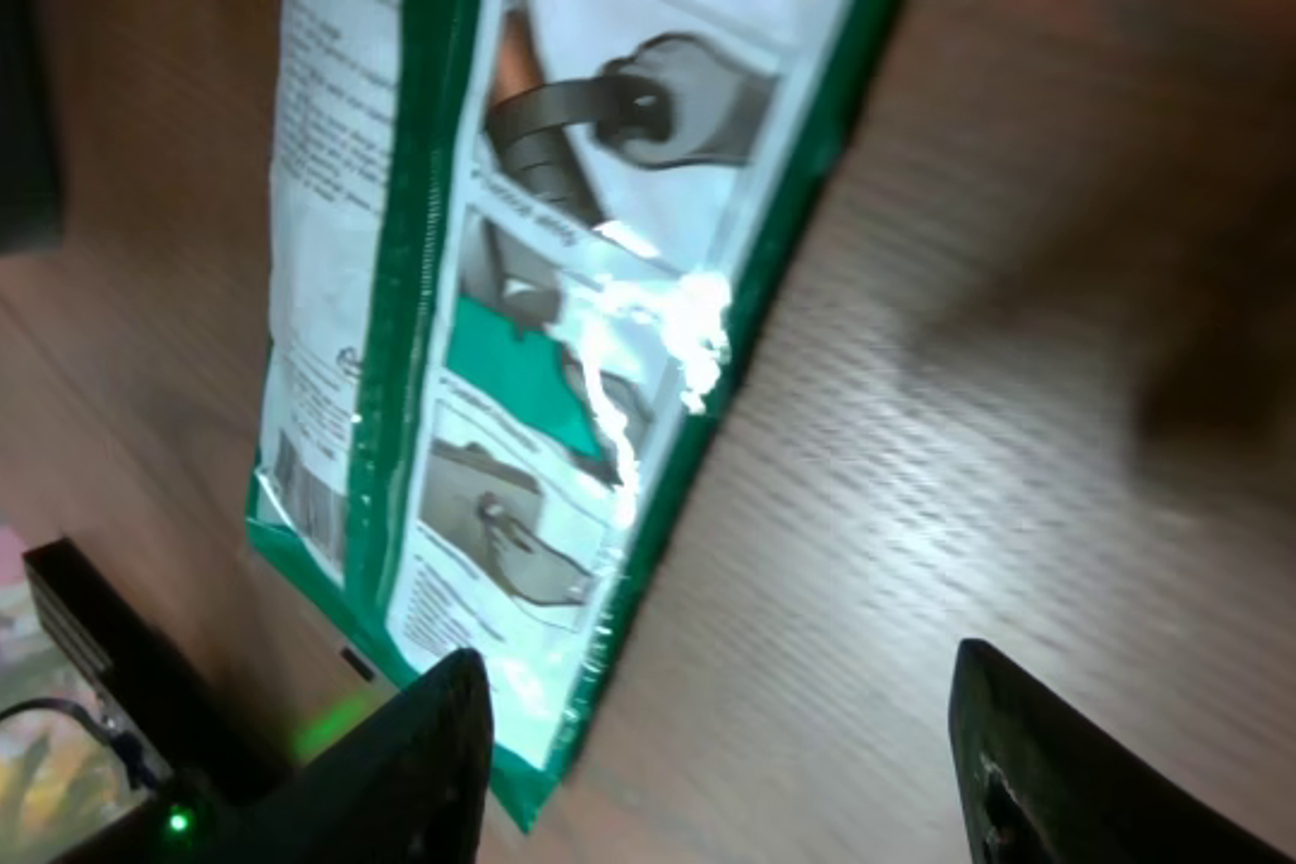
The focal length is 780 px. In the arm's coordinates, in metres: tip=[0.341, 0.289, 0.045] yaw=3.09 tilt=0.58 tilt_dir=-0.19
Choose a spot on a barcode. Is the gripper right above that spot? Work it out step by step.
Barcode: pixel (318, 507)
Where the gripper would land: (881, 534)
Offset right in the image ≈ -0.161 m
Offset up in the image ≈ -0.033 m (as if seen from straight overhead; perspective puts the point's pixel above the landing spot)
Image right, in the arm's axes = (cos(yaw), sin(yaw)) = (cos(3.09), sin(3.09)) = (-0.999, 0.052)
Image up, in the arm's axes = (-sin(yaw), cos(yaw)) = (-0.052, -0.999)
Move = offset right * image right + offset up * image up = -0.161 * (-0.999, 0.052) + (-0.033) * (-0.052, -0.999) = (0.163, 0.025) m
New position = tip + move = (0.341, 0.289) + (0.163, 0.025) = (0.504, 0.314) m
Length of the move = sqrt(0.163^2 + 0.025^2) = 0.165 m
Lined up (within 0.02 m)? 0.165 >= 0.02, so no
